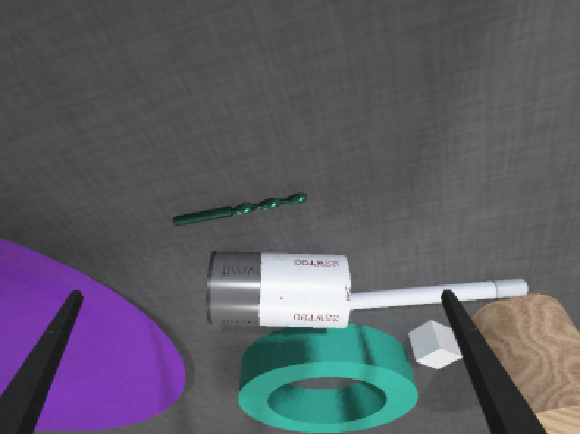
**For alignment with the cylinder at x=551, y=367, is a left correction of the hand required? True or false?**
false

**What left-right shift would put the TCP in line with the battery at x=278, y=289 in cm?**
Roughly 0.6cm right for the battery at x=278, y=289.

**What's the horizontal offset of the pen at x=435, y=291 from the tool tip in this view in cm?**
Roughly 8.6cm right.

